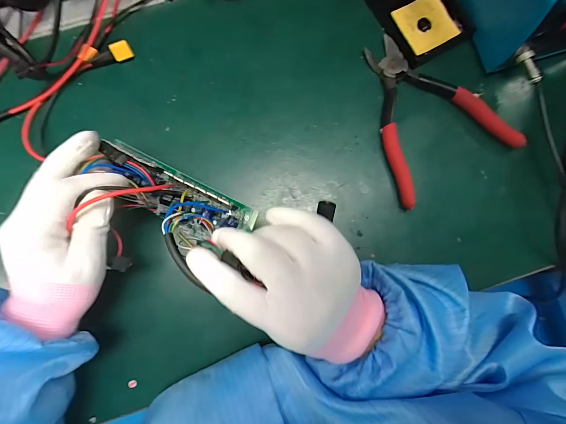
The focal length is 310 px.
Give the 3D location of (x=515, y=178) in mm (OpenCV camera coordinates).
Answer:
(245, -35, 324)

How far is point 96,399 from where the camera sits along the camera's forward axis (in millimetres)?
290

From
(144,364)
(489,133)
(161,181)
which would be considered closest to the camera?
(161,181)

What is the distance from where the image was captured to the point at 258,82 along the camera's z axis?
329mm

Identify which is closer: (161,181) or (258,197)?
(161,181)

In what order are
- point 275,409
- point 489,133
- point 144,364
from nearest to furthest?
point 275,409 → point 144,364 → point 489,133

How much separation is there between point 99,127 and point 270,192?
0.621ft

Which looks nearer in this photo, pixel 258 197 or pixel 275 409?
pixel 275 409

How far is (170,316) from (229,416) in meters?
0.118

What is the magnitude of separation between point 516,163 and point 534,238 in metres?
0.080

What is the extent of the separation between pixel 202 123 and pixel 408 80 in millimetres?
219

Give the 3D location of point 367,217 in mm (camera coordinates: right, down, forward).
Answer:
(86, 6, 315)

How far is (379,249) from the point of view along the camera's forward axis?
0.313 metres

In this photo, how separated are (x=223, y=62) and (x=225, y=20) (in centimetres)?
4.9

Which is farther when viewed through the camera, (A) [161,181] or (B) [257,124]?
(B) [257,124]

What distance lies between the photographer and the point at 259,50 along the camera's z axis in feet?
1.093

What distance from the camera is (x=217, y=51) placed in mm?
330

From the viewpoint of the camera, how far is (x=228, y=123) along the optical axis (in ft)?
1.057

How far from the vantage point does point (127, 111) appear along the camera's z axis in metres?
0.324

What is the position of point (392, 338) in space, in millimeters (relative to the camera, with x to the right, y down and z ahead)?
(78, 90, 219)

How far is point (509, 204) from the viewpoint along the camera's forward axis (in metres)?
0.319

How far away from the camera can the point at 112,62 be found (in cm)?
32.5

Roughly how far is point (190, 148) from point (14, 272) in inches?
6.84
